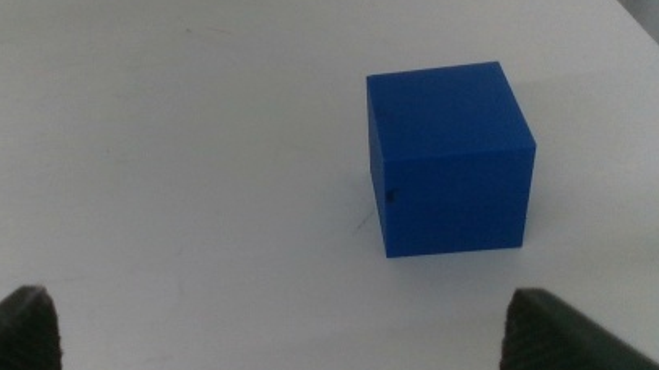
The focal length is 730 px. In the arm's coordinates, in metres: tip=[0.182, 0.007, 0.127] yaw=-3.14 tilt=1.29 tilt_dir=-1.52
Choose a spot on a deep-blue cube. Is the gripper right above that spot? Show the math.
Deep-blue cube: pixel (450, 135)
Going straight down, the gripper lands: below the picture
Offset right in the picture ≈ 0.055 m
Offset up in the picture ≈ 0.129 m
Picture right, in the arm's axes = (cos(yaw), sin(yaw)) = (cos(-3.14), sin(-3.14)) = (-1.000, -0.002)
Picture up, in the arm's axes = (-sin(yaw), cos(yaw)) = (0.002, -1.000)
Move = offset right × picture right + offset up × picture up = 0.055 × (-1.000, -0.002) + 0.129 × (0.002, -1.000) = (-0.055, -0.129) m
Target = tip + move = (0.182, 0.007) + (-0.055, -0.129) = (0.127, -0.122) m
Length of the move = √((-0.055)² + (-0.129)²) = 0.140 m
Lined up (within 0.02 m)? 0.140 ≥ 0.02, so no
